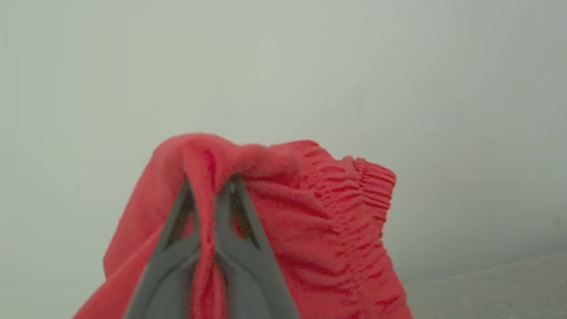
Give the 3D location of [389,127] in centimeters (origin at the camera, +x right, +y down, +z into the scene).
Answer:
(9.5, -2.9, 41.6)

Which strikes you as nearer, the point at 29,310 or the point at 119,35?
the point at 119,35

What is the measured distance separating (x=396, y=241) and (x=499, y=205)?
0.106 metres

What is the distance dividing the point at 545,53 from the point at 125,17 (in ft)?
1.183

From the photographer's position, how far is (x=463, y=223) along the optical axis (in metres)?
0.479

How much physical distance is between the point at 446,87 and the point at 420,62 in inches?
1.38

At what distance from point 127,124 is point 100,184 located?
73mm

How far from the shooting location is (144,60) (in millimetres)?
352

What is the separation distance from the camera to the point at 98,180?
39.8 centimetres

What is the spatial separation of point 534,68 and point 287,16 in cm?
22.3

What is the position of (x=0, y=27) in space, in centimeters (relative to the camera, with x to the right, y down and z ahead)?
(-23.8, -11.2, 31.9)

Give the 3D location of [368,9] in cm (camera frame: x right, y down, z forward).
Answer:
(6.8, -12.3, 36.3)

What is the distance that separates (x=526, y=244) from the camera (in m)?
0.504

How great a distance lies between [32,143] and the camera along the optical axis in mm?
370

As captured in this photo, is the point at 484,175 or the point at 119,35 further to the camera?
the point at 484,175

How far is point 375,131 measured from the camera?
1.363ft

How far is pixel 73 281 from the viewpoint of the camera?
1.478ft

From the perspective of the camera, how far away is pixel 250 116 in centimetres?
39.1

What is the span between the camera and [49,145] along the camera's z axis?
1.226ft

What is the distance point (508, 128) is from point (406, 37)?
138 mm

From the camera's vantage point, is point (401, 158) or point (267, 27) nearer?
point (267, 27)
